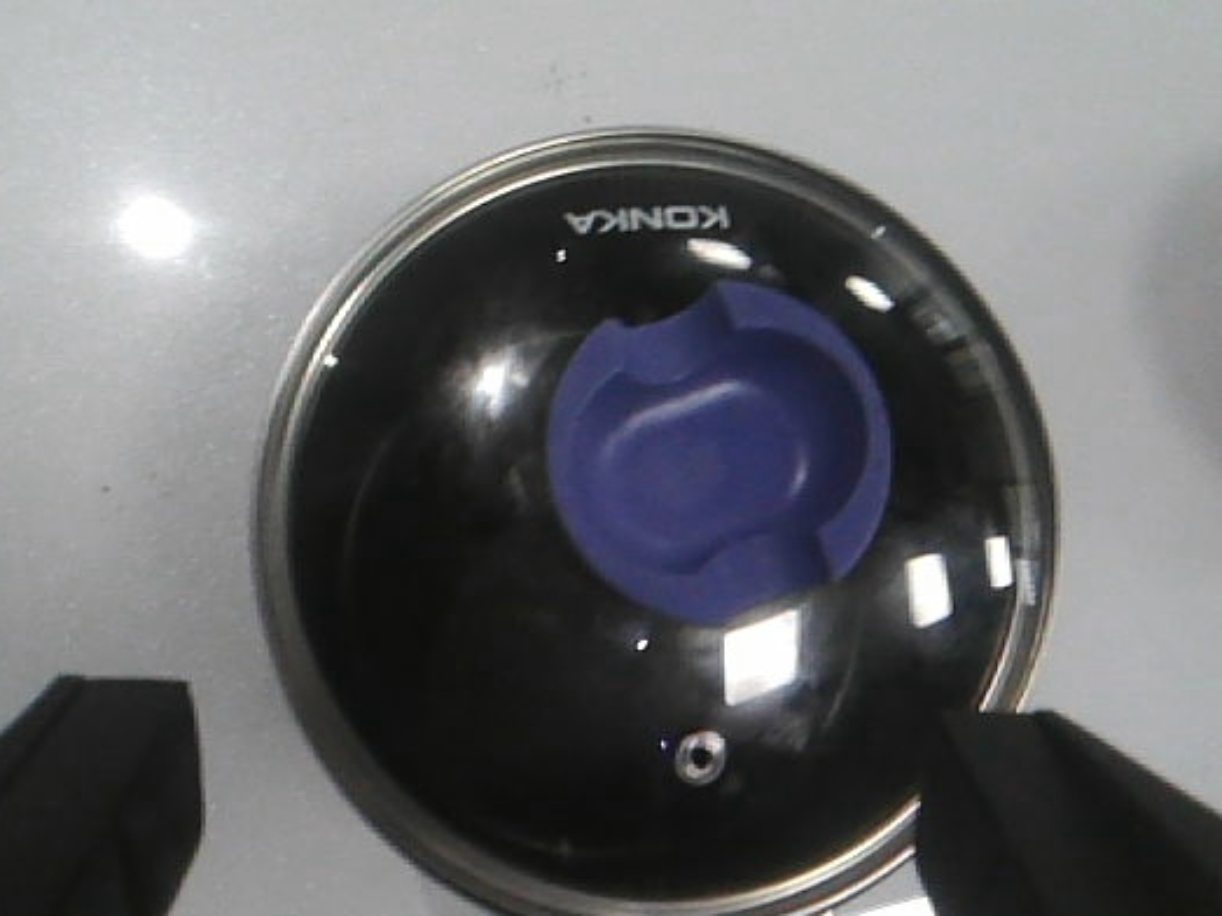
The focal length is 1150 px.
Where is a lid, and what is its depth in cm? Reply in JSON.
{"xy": [650, 536], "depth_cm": 19.2}
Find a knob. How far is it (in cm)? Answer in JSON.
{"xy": [720, 454], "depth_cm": 19.9}
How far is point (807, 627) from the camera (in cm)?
22.1
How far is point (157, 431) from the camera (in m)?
0.323
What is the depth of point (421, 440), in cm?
22.7
